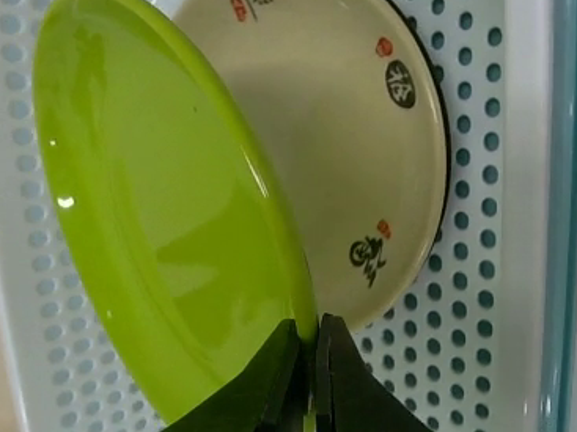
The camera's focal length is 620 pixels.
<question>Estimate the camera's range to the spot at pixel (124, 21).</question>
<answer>about 18.3 centimeters</answer>
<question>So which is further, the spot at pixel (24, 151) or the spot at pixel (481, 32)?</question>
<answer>the spot at pixel (24, 151)</answer>
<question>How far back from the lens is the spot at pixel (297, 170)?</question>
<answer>about 25.7 centimeters</answer>
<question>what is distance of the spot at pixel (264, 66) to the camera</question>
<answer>about 25.5 centimeters</answer>
